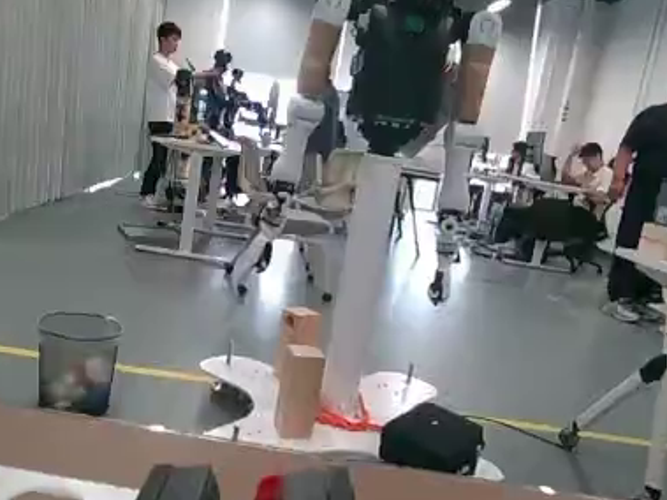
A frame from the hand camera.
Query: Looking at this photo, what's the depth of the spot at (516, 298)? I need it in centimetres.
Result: 496.0 centimetres.
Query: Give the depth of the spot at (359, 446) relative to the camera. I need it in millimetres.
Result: 1907 millimetres.
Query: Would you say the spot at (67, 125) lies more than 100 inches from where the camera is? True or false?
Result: True.
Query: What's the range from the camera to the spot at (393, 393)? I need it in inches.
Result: 93.1 inches.
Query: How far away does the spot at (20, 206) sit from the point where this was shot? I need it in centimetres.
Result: 510.2 centimetres.
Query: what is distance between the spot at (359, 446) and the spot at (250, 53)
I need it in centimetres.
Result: 577.6 centimetres.
